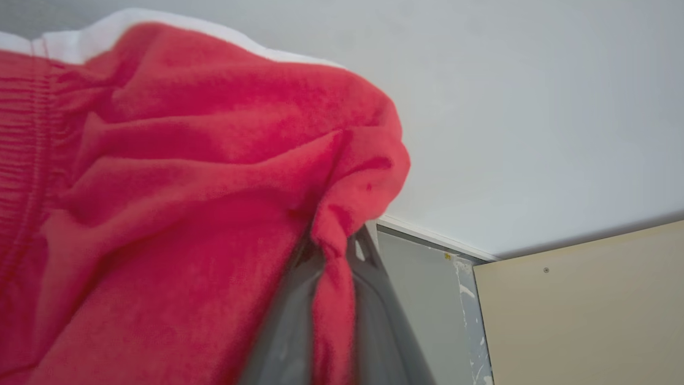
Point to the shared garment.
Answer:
(138, 216)

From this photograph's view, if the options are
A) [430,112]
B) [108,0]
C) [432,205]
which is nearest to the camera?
[108,0]

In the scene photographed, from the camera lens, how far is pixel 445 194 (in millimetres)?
525

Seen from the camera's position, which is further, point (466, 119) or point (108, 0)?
point (466, 119)

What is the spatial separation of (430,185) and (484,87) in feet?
0.637

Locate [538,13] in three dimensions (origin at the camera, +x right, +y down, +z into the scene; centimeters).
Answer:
(17.8, -16.2, 27.4)

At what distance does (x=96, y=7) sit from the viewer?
27.0 centimetres

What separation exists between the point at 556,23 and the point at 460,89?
10.1 centimetres

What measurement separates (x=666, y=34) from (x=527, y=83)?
12.7 cm

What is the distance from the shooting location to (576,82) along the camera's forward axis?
33.1 centimetres

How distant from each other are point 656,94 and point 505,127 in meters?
0.168

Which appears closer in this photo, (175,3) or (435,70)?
(175,3)

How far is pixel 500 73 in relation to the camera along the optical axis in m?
0.326

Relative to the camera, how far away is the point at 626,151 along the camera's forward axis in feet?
1.379

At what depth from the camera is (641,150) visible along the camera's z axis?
0.414 meters

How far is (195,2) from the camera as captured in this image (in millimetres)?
269

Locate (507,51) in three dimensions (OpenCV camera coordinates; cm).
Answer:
(16.6, -14.2, 30.5)

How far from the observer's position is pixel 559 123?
383 mm
